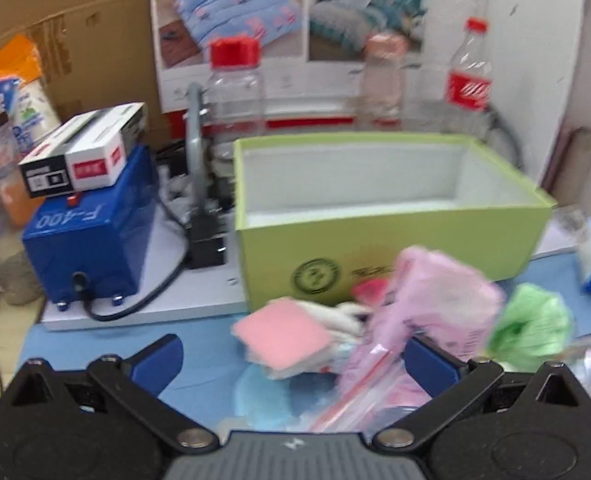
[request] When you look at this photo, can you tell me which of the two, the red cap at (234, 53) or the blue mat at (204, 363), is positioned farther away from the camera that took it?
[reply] I think the red cap.
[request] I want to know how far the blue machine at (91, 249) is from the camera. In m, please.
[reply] 0.243 m, roughly.
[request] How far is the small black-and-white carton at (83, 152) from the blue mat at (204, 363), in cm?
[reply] About 20.5 cm apart.
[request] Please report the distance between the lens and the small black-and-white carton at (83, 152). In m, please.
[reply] Estimated at 0.246 m.
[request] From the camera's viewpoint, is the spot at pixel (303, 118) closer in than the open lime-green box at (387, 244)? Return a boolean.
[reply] False
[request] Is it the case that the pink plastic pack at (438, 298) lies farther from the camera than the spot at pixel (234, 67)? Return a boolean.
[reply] False
